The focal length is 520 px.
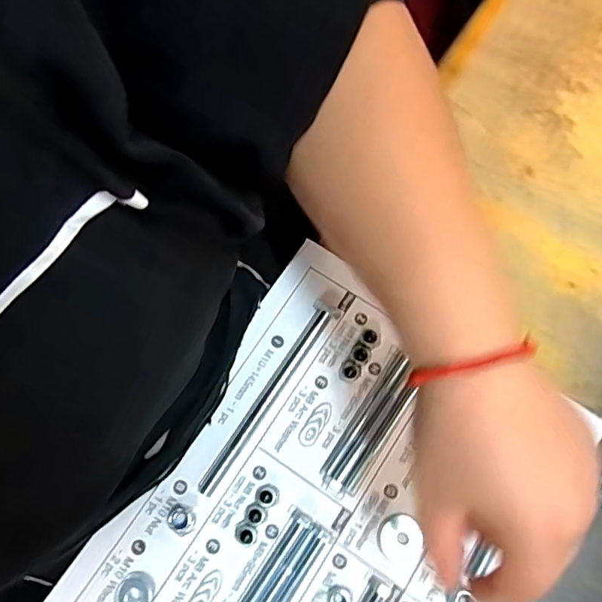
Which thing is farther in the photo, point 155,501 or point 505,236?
point 505,236

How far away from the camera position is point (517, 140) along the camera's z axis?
1.370 feet

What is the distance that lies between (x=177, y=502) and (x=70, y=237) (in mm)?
229

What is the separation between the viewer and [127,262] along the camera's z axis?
0.187 metres

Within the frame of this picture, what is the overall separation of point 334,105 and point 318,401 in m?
0.192

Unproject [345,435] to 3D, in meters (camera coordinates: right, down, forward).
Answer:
(0.030, 0.091, 0.349)

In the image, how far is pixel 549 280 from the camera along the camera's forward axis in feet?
1.261

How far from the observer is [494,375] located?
0.726 ft

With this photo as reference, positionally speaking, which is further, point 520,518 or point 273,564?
point 273,564

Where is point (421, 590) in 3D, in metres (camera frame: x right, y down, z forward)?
(0.075, 0.180, 0.321)

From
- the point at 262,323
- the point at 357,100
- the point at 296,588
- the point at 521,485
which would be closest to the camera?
the point at 521,485

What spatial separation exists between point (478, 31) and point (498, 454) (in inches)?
15.29

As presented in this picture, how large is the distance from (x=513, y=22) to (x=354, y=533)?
43.3 centimetres

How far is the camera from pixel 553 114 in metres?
0.426

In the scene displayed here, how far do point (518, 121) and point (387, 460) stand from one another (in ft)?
0.957

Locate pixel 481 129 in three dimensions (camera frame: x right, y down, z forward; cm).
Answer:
(14.8, -14.1, 42.5)

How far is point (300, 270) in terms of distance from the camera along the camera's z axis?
0.381m

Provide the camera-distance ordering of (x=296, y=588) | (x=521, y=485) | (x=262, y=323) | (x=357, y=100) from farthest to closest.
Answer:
(x=262, y=323) → (x=296, y=588) → (x=357, y=100) → (x=521, y=485)

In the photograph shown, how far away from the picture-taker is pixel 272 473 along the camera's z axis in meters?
0.343

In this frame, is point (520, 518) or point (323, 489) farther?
point (323, 489)

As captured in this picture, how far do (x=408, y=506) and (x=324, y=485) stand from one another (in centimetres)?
5.6

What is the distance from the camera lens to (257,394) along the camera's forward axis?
35.9 cm

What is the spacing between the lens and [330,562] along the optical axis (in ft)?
1.070
